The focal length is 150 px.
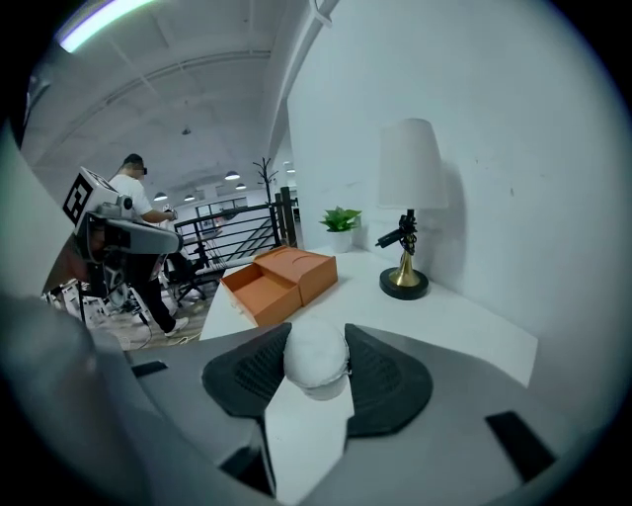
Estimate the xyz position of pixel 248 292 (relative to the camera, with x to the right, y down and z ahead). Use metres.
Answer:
(-0.215, 0.122, 0.427)

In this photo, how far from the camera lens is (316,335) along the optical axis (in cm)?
9.5

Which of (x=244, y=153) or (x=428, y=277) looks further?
(x=244, y=153)

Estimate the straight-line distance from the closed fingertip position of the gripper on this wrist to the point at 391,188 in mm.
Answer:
292

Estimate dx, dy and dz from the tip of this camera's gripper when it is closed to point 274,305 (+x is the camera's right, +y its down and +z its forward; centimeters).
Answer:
(-8.2, 5.6, 18.1)

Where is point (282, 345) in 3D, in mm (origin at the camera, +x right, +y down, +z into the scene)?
(-24, 64, 91)

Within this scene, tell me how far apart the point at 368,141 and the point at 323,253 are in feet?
1.63

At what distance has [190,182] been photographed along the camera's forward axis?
3.78m

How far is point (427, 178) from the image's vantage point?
8.43 inches

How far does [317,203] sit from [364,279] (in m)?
0.80

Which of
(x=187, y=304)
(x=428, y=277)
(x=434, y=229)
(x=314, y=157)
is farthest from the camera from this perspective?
(x=187, y=304)

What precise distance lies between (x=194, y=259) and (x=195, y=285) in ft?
1.32

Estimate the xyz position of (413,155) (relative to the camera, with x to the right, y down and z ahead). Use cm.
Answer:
(17.6, -17.8, 21.6)

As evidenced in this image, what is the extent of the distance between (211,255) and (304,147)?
250.8cm

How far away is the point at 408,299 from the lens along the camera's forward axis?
319 millimetres

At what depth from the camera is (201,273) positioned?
231.9 centimetres

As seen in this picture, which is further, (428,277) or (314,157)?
(314,157)

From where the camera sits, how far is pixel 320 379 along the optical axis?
0.08m

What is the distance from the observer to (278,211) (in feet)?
9.41

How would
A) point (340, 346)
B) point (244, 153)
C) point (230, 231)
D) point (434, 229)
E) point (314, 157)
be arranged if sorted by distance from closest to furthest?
point (340, 346) → point (434, 229) → point (314, 157) → point (230, 231) → point (244, 153)

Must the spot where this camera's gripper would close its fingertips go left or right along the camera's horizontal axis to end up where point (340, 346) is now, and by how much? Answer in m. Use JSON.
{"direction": "right", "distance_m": 0.022}

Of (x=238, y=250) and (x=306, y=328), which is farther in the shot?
(x=238, y=250)

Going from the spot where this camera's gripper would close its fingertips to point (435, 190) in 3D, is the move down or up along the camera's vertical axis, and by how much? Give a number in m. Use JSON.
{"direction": "up", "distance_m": 0.166}

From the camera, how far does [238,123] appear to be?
282.5 centimetres

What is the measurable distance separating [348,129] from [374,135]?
18.8 cm

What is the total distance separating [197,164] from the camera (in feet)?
11.47

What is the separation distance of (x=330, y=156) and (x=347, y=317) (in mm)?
811
